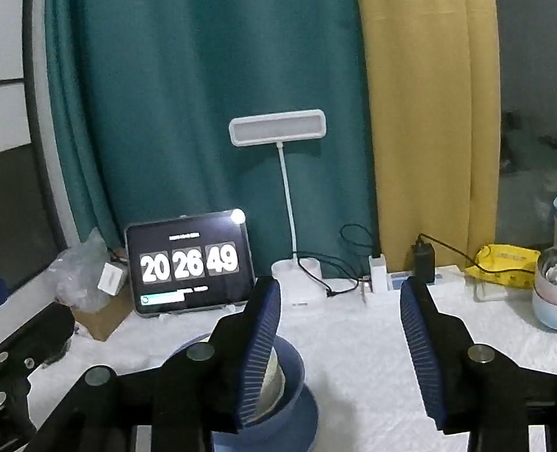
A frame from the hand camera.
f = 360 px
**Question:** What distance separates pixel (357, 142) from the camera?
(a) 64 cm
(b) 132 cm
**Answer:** (a)

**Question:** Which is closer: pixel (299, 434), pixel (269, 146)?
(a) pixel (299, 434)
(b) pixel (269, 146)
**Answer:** (a)

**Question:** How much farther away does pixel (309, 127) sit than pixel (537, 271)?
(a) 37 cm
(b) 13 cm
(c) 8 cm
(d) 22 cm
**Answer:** (b)

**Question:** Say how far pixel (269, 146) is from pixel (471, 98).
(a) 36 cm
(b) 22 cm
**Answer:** (a)

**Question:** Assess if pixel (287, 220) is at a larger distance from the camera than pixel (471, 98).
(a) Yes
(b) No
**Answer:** (a)

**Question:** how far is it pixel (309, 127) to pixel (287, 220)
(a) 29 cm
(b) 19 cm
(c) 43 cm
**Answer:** (b)

